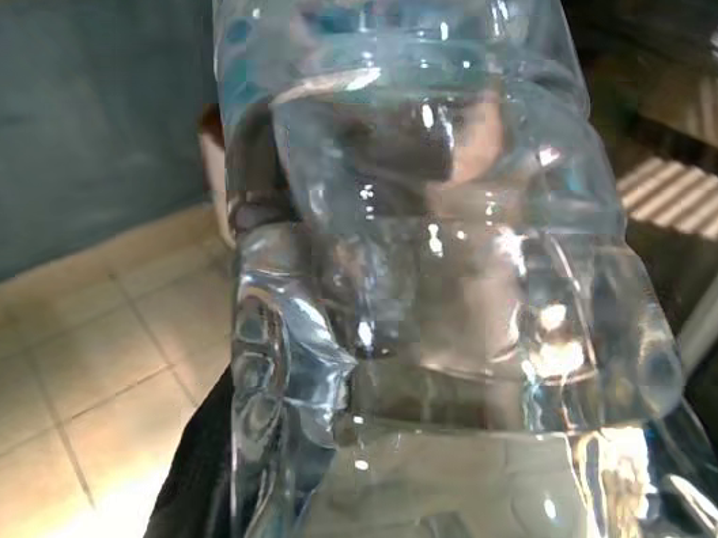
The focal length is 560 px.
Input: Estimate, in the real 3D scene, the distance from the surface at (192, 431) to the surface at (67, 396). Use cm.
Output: 101.3 cm
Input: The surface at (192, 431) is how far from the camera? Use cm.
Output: 7.3 cm
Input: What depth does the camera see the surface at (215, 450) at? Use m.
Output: 0.069 m
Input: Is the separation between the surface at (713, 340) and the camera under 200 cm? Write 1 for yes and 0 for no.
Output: 1
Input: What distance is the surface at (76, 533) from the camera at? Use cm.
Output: 80.7 cm
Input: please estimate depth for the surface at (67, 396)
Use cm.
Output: 94.9 cm
